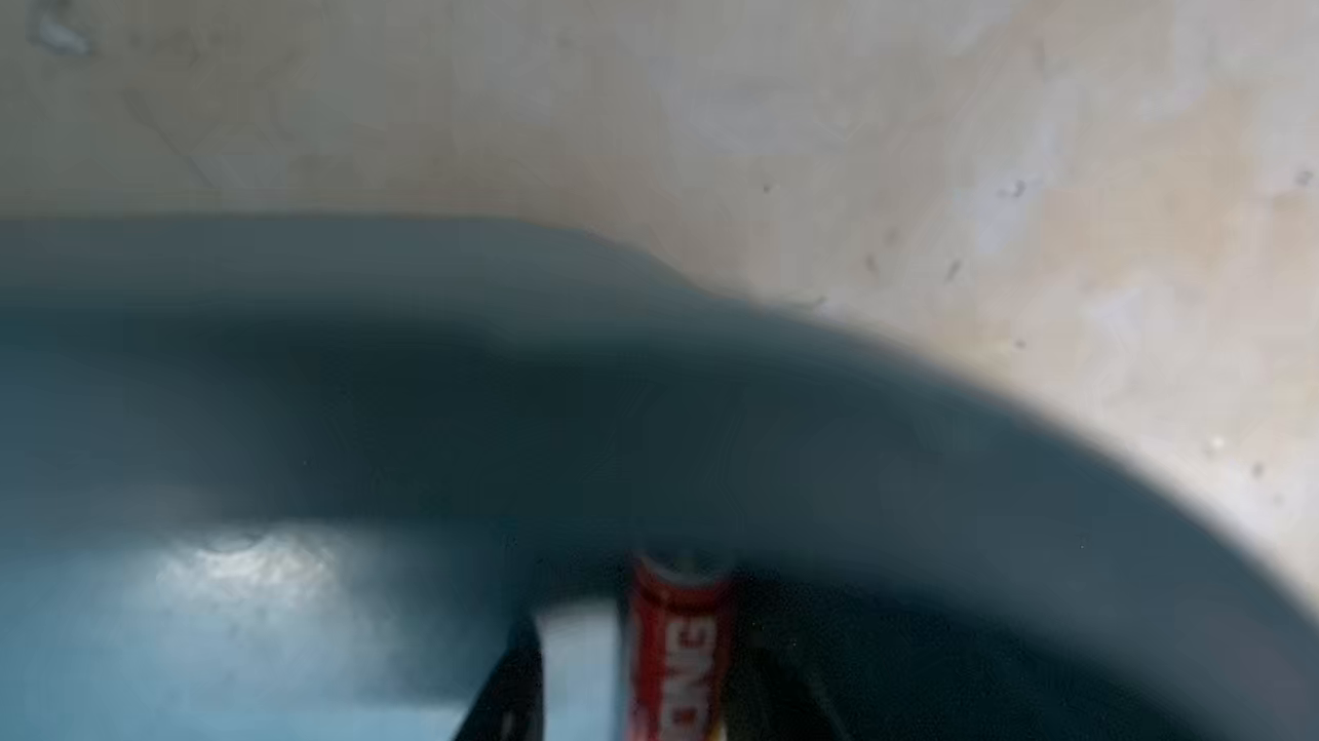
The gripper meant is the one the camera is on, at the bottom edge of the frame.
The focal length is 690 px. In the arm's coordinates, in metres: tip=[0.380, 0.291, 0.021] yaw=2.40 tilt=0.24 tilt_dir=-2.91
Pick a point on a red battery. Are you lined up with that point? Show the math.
Red battery: pixel (670, 729)
Where the gripper would land: (635, 700)
Offset right in the image ≈ 0.002 m
Offset up in the image ≈ 0.003 m
Image right, in the arm's axes = (cos(yaw), sin(yaw)) = (cos(2.40), sin(2.40)) = (-0.737, 0.675)
Image up, in the arm's axes = (-sin(yaw), cos(yaw)) = (-0.675, -0.737)
Move = offset right * image right + offset up * image up = 0.002 * (-0.737, 0.675) + 0.003 * (-0.675, -0.737) = (-0.003, -0.001) m
Goal = tip + move = (0.380, 0.291) + (-0.003, -0.001) = (0.377, 0.290) m
Distance to move = sqrt((-0.003)^2 + (-0.001)^2) = 0.003 m
Lined up (within 0.02 m)? 0.003 < 0.02, so yes
